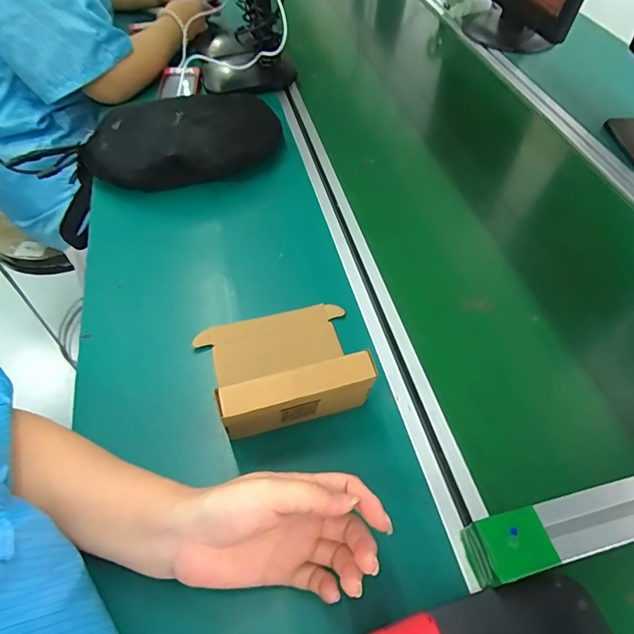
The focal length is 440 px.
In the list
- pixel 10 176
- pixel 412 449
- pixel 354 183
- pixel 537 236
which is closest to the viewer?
pixel 412 449

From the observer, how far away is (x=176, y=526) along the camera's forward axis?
27.7 cm

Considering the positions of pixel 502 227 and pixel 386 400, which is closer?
pixel 386 400

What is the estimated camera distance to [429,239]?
1.311 metres

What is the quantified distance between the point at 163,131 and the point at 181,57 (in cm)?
26.4

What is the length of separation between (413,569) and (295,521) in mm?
114

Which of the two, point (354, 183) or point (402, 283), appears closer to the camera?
point (354, 183)

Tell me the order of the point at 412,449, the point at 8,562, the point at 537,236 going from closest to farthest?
the point at 8,562
the point at 412,449
the point at 537,236

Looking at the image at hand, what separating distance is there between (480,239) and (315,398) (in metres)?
1.002

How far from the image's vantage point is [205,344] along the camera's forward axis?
0.452 meters

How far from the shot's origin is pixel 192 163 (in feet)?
1.900

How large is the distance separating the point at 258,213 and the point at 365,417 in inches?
12.35

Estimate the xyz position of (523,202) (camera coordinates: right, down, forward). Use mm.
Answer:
(506, -279, 1065)

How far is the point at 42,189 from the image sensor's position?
75.3 cm

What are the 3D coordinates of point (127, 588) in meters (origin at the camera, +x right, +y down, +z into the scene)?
(-0.133, 0.190, 0.306)

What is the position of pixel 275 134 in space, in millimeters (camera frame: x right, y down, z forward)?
(-62, -270, 643)

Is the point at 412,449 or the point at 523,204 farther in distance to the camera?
the point at 523,204

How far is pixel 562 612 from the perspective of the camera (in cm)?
30.9

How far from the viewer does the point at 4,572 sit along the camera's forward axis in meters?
0.235

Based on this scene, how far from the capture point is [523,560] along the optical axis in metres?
0.310

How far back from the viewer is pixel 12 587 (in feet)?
0.769

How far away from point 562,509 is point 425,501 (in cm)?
10.5

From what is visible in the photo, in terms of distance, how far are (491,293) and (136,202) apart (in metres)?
0.914
